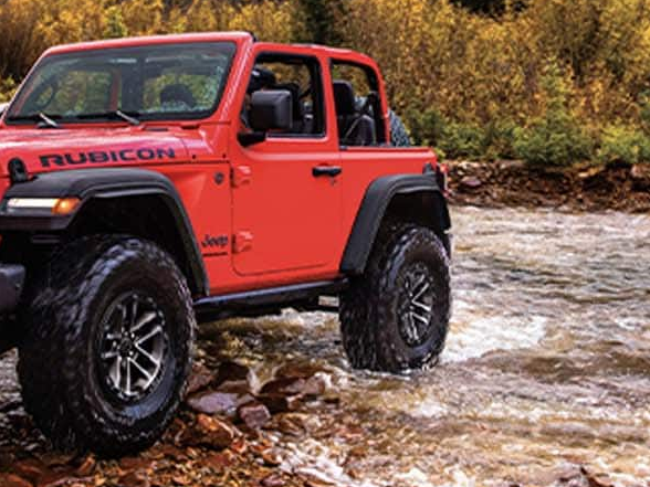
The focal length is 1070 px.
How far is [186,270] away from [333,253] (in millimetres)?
1239

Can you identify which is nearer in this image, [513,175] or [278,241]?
[278,241]

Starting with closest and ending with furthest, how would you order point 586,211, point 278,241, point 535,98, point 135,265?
point 135,265
point 278,241
point 586,211
point 535,98

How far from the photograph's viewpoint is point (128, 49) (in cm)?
709

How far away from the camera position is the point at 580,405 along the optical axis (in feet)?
23.0

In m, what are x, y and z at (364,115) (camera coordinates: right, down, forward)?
(0.29, -0.92, 7.78)

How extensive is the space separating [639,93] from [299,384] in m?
22.7

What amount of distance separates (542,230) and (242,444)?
1230 cm

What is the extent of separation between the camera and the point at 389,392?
720cm

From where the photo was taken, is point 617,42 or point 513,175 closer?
point 513,175

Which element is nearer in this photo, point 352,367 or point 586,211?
point 352,367

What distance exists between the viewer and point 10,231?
5437 millimetres

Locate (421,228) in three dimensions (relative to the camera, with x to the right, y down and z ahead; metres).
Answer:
(0.71, -0.11, 7.81)

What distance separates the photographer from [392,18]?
93.5 feet

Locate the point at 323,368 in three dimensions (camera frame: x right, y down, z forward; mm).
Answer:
(15, 887, 7867)

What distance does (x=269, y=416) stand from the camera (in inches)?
255

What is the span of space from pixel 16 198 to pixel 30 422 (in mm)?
1662

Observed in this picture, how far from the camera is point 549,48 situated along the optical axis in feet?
92.8

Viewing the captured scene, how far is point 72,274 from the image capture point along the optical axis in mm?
5418

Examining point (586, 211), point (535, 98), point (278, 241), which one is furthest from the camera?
point (535, 98)

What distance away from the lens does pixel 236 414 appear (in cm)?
649

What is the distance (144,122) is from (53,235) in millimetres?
1234

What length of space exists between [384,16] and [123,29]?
7976 millimetres
